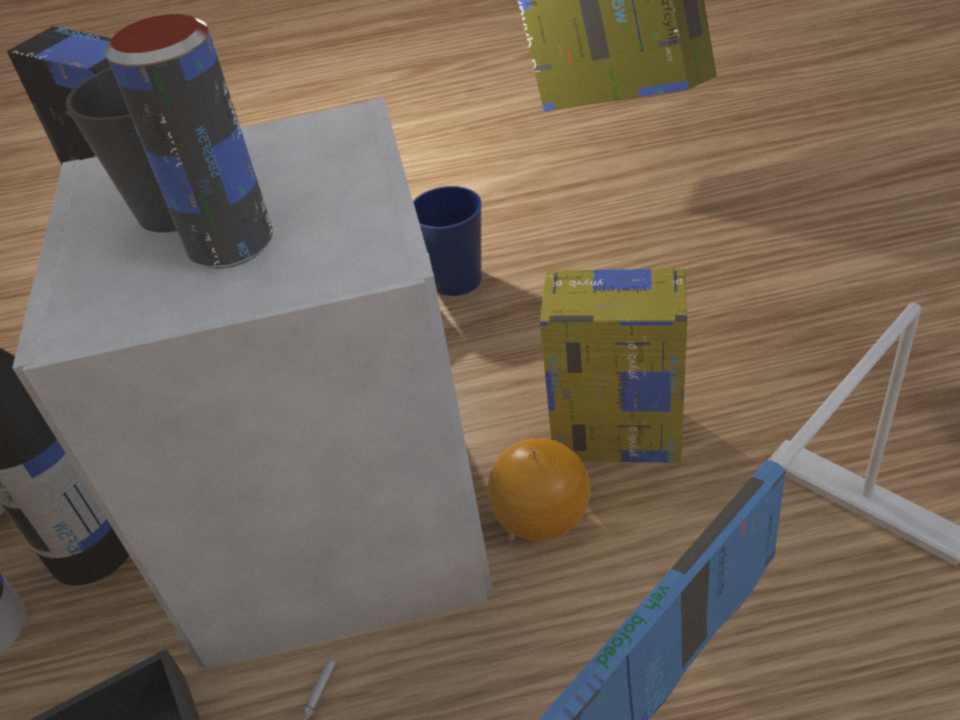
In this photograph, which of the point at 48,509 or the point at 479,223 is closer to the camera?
the point at 48,509

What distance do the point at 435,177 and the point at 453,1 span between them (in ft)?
1.791

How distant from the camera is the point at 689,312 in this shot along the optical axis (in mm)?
960

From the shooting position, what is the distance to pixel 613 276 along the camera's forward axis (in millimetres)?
755

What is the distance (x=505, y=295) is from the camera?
1.014m

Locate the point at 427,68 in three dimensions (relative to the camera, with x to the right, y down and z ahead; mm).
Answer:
(-79, -439, 1428)

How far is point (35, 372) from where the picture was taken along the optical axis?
0.512 metres

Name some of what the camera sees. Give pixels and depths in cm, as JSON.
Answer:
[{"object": "cup", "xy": [453, 241], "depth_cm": 96.3}, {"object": "box", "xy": [616, 362], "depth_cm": 74.6}]

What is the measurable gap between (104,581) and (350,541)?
273 millimetres

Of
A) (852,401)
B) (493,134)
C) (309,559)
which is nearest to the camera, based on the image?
(309,559)

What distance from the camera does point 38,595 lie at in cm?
79.6

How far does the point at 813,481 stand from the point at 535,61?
54.0cm

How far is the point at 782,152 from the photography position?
1.152 meters

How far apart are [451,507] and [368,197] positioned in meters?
0.220

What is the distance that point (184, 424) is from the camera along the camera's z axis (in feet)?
1.829

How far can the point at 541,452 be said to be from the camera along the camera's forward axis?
29.38 inches

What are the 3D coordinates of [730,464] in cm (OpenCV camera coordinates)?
(21.5, 9.0, 81.2)

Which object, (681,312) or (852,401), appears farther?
(852,401)
